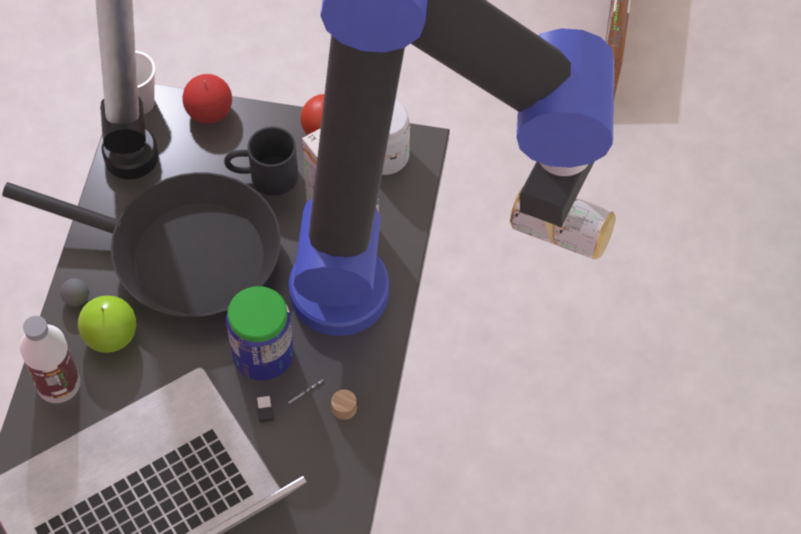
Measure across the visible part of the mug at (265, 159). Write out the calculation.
Actual size ~ 9.5 cm
Edge pixels: (249, 139), (289, 190)
Size in pixels = sqrt((289 - 249)**2 + (190 - 139)**2) = 65 px
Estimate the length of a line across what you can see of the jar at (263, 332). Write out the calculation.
Actual size ~ 8.1 cm
Edge pixels: (229, 338), (290, 328)
Size in pixels = sqrt((290 - 229)**2 + (338 - 328)**2) = 62 px
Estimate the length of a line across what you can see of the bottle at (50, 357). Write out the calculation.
Actual size ~ 5.6 cm
Edge pixels: (27, 367), (68, 350)
Size in pixels = sqrt((68 - 27)**2 + (367 - 350)**2) = 44 px
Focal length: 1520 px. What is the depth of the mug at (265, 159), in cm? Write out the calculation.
Depth = focal length * actual size / size in pixels = 1520 * 9.5 / 65 = 222.2 cm
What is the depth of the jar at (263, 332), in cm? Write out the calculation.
Depth = focal length * actual size / size in pixels = 1520 * 8.1 / 62 = 198.6 cm
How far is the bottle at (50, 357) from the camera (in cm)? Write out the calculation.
Depth = focal length * actual size / size in pixels = 1520 * 5.6 / 44 = 193.5 cm
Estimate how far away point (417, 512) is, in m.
2.95
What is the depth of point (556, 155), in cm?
171.7
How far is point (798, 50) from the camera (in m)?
3.54
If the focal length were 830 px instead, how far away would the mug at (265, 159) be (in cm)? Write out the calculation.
Depth = focal length * actual size / size in pixels = 830 * 9.5 / 65 = 121.3 cm
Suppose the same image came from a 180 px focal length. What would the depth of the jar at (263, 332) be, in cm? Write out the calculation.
Depth = focal length * actual size / size in pixels = 180 * 8.1 / 62 = 23.5 cm
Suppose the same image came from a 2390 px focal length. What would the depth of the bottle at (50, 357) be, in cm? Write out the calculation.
Depth = focal length * actual size / size in pixels = 2390 * 5.6 / 44 = 304.2 cm
